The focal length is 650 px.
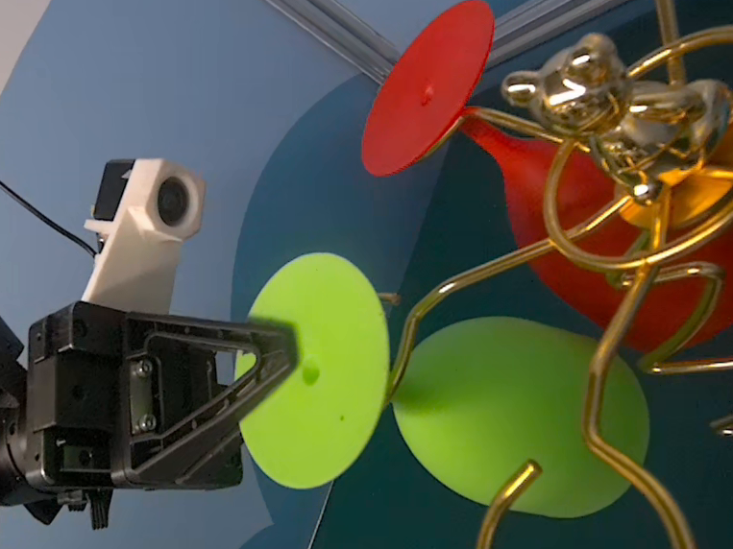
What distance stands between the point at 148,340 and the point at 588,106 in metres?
0.164

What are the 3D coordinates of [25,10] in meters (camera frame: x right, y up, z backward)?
(-0.369, 0.271, -0.648)

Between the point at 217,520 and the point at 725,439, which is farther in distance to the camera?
the point at 217,520

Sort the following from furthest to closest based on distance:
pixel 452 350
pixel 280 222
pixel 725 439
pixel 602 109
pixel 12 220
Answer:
pixel 280 222 → pixel 12 220 → pixel 725 439 → pixel 452 350 → pixel 602 109

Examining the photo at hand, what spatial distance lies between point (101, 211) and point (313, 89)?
23.27 inches

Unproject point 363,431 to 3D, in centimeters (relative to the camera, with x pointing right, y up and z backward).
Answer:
(-0.3, -4.4, -20.1)

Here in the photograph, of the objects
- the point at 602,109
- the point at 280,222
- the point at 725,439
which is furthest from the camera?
the point at 280,222

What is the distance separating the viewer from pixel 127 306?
0.872 ft

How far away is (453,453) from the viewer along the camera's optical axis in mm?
261

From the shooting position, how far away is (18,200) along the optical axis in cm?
62.9

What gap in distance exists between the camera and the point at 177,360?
0.251 m

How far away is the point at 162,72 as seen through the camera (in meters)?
0.732

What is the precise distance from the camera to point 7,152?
0.629 meters

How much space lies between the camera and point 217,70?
77.0 centimetres

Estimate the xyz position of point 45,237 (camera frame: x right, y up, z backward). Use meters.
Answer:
(-0.347, 0.040, -0.647)

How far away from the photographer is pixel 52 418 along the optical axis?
21.9 centimetres

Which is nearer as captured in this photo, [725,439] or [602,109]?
[602,109]

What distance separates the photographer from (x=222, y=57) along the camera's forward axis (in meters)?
0.775

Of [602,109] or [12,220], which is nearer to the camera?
[602,109]

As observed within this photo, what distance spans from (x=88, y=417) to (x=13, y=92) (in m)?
0.541

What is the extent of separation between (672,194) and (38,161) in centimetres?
63.0

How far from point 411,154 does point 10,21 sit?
0.579 metres

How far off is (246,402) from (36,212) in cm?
52.6
